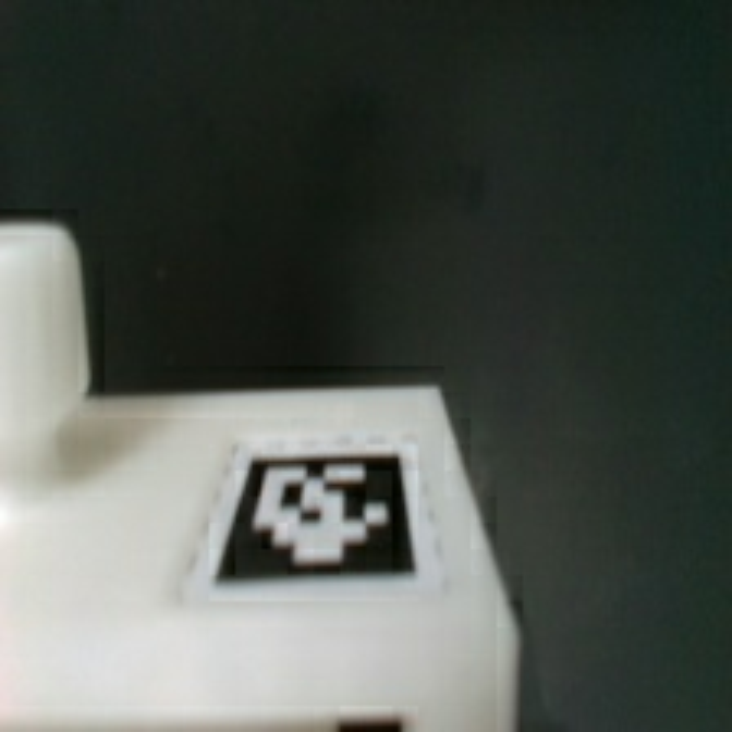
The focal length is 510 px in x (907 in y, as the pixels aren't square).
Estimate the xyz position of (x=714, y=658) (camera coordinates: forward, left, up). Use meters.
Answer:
(0.154, -0.103, -0.050)

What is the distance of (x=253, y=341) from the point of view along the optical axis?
132 millimetres

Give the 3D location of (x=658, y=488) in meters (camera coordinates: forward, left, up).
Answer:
(0.144, -0.080, -0.020)

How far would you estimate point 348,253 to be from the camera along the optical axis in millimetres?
129

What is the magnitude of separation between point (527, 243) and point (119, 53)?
0.101 metres

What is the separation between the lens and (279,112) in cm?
12.2

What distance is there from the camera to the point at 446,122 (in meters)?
0.124

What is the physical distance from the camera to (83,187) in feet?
0.407

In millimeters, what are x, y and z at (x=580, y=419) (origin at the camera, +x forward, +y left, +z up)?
(139, -56, -9)

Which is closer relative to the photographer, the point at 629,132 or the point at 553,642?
the point at 629,132

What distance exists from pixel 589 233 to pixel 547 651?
0.070m

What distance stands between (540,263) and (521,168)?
1.5cm

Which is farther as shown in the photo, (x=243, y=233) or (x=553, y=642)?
(x=553, y=642)

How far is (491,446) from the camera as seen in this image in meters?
0.140

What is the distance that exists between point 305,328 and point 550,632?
0.285 feet

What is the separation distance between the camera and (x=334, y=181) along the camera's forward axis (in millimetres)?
126

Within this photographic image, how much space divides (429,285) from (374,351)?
0.67 inches

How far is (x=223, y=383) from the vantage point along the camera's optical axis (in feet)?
0.439

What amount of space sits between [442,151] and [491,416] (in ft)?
0.137

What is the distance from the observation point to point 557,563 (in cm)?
14.7
